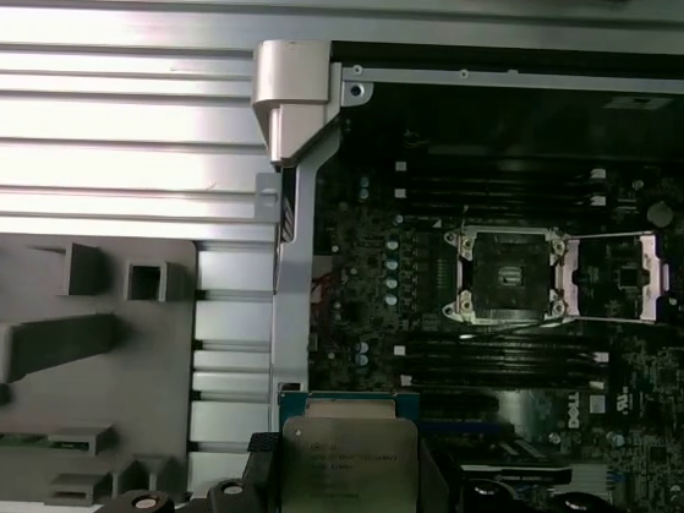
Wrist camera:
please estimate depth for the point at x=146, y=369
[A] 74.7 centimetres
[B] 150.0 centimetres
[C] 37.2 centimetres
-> C
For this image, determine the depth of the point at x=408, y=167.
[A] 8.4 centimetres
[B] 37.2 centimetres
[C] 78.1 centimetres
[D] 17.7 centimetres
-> B
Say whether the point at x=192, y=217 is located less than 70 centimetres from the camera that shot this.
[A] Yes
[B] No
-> A
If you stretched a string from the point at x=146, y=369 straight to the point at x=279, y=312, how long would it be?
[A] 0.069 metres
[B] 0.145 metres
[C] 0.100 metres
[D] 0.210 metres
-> D
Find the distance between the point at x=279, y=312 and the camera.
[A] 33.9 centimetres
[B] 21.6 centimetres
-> B
